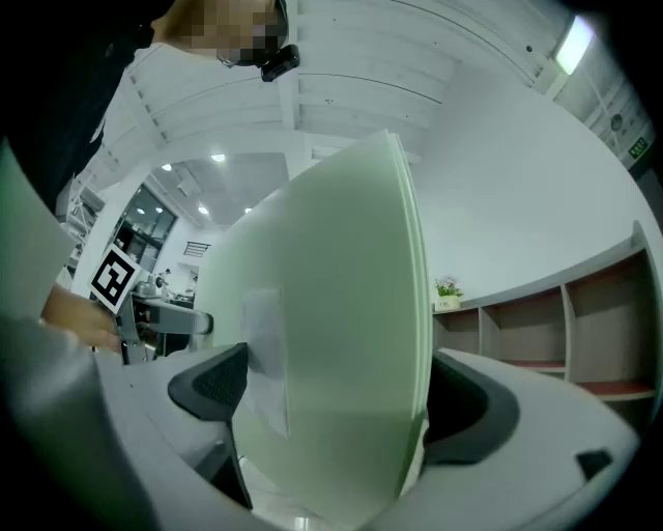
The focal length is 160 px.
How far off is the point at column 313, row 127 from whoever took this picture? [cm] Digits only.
138.9
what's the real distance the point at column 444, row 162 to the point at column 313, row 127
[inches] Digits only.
54.3
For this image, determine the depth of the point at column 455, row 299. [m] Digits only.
0.693
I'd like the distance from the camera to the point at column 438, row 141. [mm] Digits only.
1003
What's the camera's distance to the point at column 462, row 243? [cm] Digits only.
78.7
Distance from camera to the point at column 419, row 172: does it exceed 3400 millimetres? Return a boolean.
False
